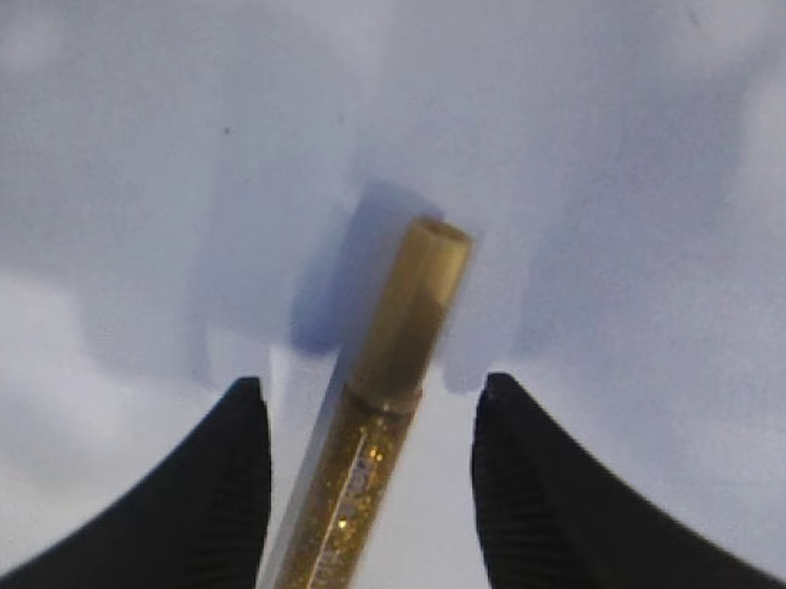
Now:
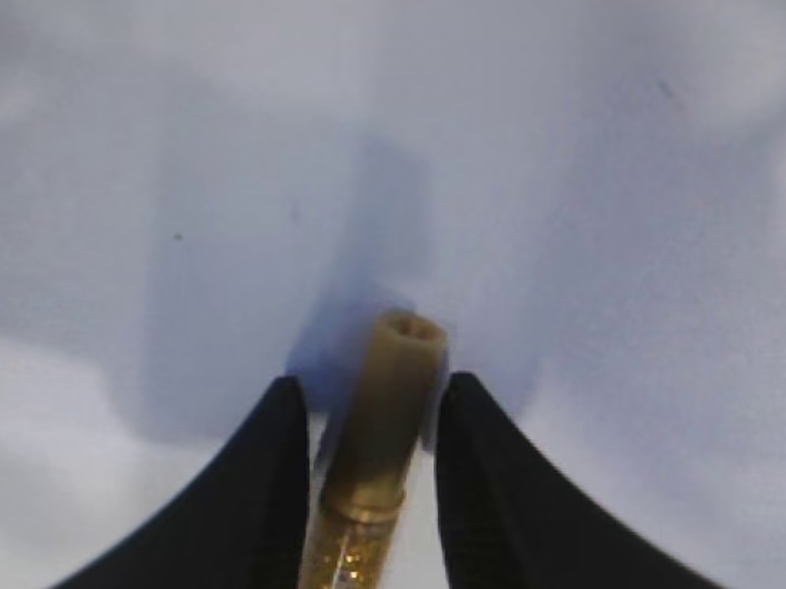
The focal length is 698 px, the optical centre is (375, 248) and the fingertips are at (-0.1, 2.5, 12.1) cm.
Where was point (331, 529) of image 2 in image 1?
[353, 416]
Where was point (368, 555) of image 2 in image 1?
[386, 448]
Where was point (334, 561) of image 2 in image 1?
[354, 448]
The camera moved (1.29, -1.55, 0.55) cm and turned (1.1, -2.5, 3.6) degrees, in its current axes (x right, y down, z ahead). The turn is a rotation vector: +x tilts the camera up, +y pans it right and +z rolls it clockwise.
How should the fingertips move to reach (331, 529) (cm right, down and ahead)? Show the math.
Same point in image 1: (353, 416)
Lens distortion: small
With the camera's turn undone = (353, 416) rotated by (-1.1, 2.5, -3.6) degrees = (394, 430)
Parallax in y = 430 - 529 = -99 px
Pixels from centre = 430 - 248 = 182 px
Depth = (focal length · move down - pixels from centre · move ahead) / parallax = (698 · (-1.55) - 182 · 0.55) / (-99) = (-1081.9 - 100.1) / (-99) = -1182 / (-99) = 11.9 cm
Right of the camera = (x - centre x) · depth / focal length = (331 - 375) · 11.9 / 698 = -0.8 cm
Down from the camera = (y - centre y) · depth / focal length = (529 - 248) · 11.9 / 698 = 4.8 cm
Offset = (right, down, depth) - fingertips = (-0.8, 4.8, 11.9) - (-0.1, 2.5, 12.1) = (-0.7, 2.3, -0.2) cm
Is that point where the fingertips would close? no
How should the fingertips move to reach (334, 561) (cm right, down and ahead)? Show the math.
Same point in image 1: (354, 448)
Lens distortion: small
With the camera's turn undone = (354, 448) rotated by (-1.1, 2.5, -3.6) degrees = (398, 463)
Parallax in y = 463 - 561 = -98 px
Pixels from centre = 463 - 248 = 215 px
Depth = (focal length · move down - pixels from centre · move ahead) / parallax = (698 · (-1.55) - 215 · 0.55) / (-98) = (-1081.9 - 118.25) / (-98) = -1200.15 / (-98) = 12.2 cm
Right of the camera = (x - centre x) · depth / focal length = (334 - 375) · 12.2 / 698 = -0.7 cm
Down from the camera = (y - centre y) · depth / focal length = (561 - 248) · 12.2 / 698 = 5.5 cm
Offset = (right, down, depth) - fingertips = (-0.7, 5.5, 12.2) - (-0.1, 2.5, 12.1) = (-0.6, 3.0, 0.1) cm
Is that point where the fingertips would close? no
